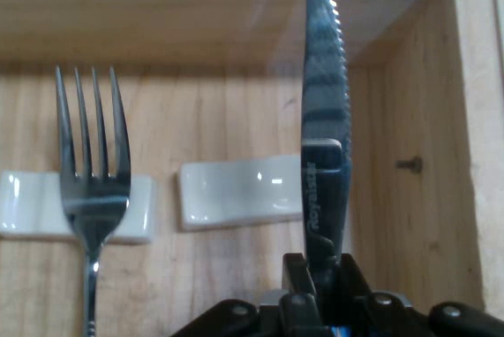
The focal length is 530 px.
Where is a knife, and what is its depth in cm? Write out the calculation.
Location: (326, 111)
Edges: (301, 151), (349, 151)
Apparent span = 349 - 301 = 48 px
Physical span ≈ 1.5 cm
Distance from the camera = focal length * physical span / apparent span = 530 * 1.5 / 48 = 16.6 cm
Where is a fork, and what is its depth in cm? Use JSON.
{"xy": [94, 201], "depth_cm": 25.0}
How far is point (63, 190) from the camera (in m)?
0.252
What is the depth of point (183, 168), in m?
0.261
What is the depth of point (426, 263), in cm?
22.2
